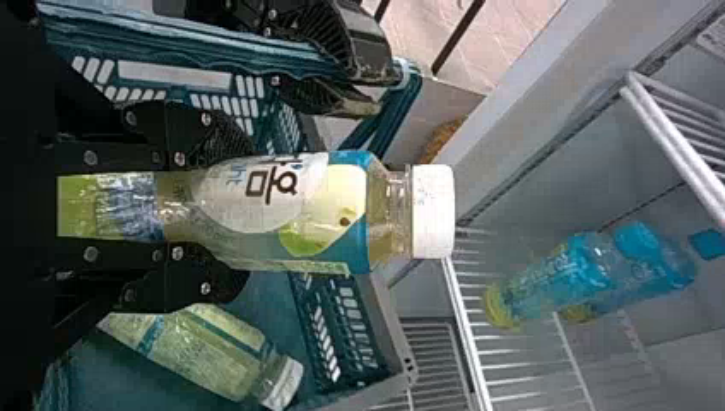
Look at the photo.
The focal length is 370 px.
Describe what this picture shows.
A black gripper holds a drink bottle above a teal plastic crate containing another bottle, next to a fridge-like unit with white wire shelves and blue bottles.
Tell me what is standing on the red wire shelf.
The wire shelf is white, not red; it holds blue bottles.
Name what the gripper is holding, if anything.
A white-capped drink bottle
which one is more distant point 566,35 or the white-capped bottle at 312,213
point 566,35
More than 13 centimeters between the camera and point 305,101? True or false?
true
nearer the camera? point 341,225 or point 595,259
point 341,225
